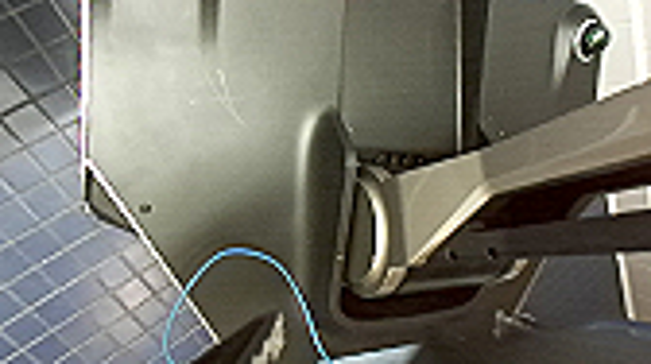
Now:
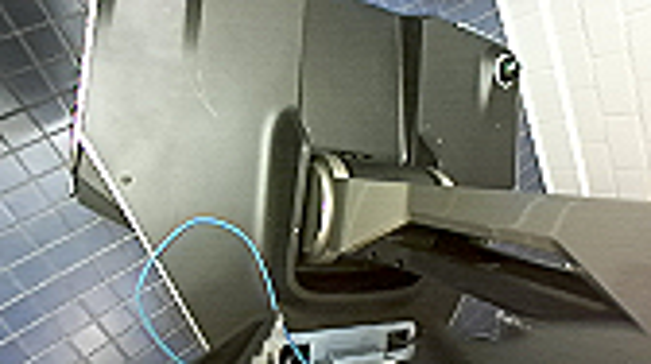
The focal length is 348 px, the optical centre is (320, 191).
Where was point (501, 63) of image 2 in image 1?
[584, 32]
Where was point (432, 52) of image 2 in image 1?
[499, 22]
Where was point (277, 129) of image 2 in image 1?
[316, 136]
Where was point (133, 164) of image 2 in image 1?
[151, 189]
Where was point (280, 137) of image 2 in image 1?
[321, 146]
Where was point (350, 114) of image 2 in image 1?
[399, 105]
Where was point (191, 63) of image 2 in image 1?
[210, 61]
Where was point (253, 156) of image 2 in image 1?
[289, 169]
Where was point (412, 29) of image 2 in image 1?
out of view
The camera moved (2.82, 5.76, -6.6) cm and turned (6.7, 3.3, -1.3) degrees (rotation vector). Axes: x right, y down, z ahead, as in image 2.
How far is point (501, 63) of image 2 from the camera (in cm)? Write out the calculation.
Match in image 1: (584, 32)
Lens distortion: small
Corrected for the turn = (584, 32) rotated by (-6.7, -3.3, 1.3) degrees = (546, 89)
Parallax in x = 546 - 501 = 45 px
Pixels from centre = 546 - 320 = 226 px
Depth = (focal length × move right - pixels from centre × move ahead) / parallax = (348 × 2.82 - 226 × (-6.6)) / 45 = (981.36 - (-1491.6)) / 45 = 2472.96 / 45 = 55.0 cm
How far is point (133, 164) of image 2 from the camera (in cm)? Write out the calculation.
Match in image 1: (151, 189)
Lens distortion: small
Corrected for the turn = (151, 189) rotated by (-6.7, -3.3, 1.3) degrees = (124, 226)
Parallax in y = 226 - 164 = 62 px
Pixels from centre = 226 - 191 = 35 px
Depth = (focal length × move down - pixels from centre × move ahead) / parallax = (348 × 5.76 - 35 × (-6.6)) / 62 = (2004.48 - (-231)) / 62 = 2235.48 / 62 = 36.1 cm
